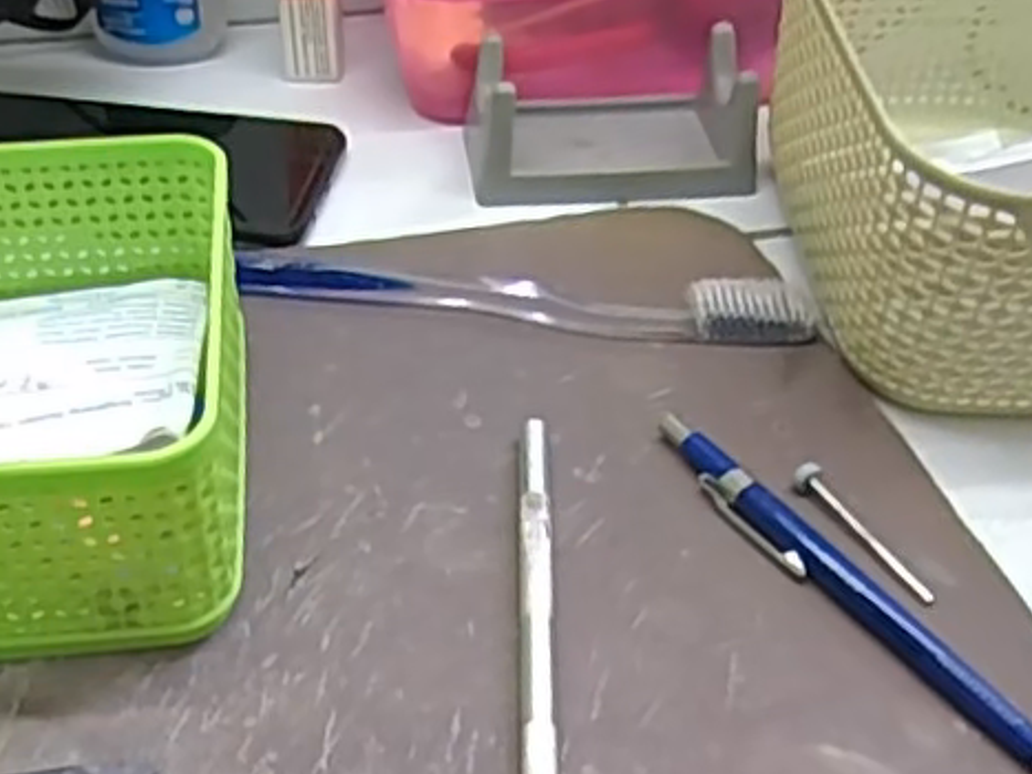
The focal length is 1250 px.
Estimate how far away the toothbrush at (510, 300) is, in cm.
38.1
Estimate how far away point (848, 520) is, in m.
0.311
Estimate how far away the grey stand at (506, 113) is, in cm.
43.7
